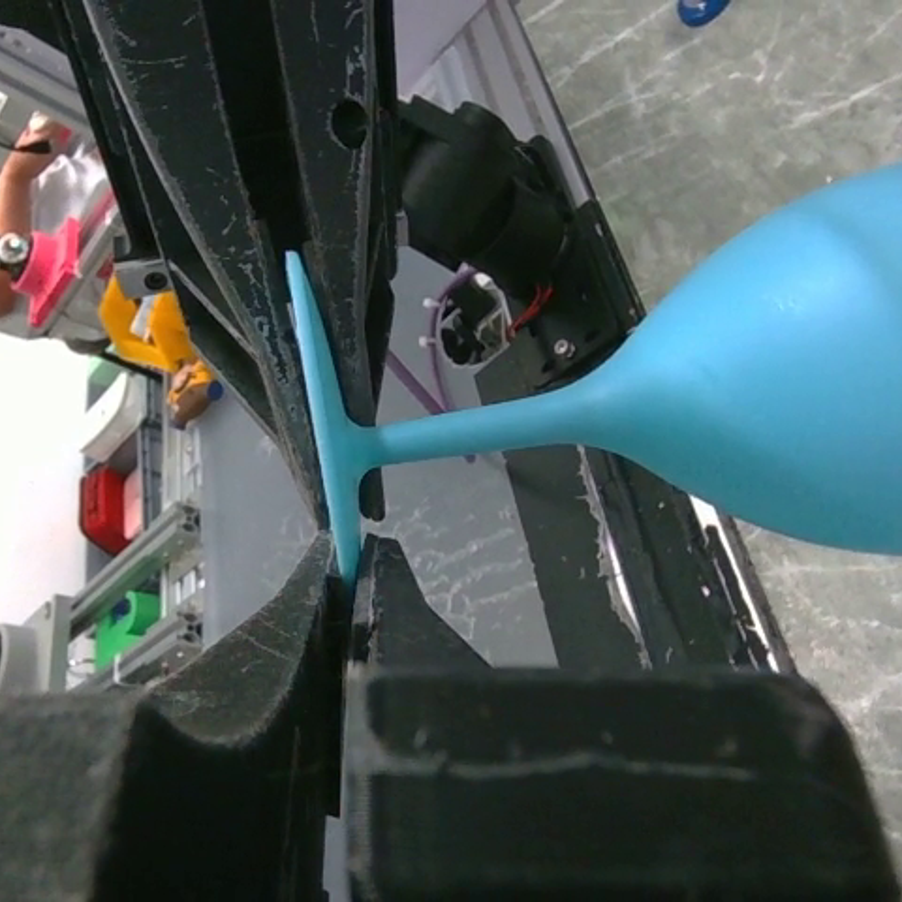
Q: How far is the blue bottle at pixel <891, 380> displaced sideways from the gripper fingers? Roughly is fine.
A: Right by 8 cm.
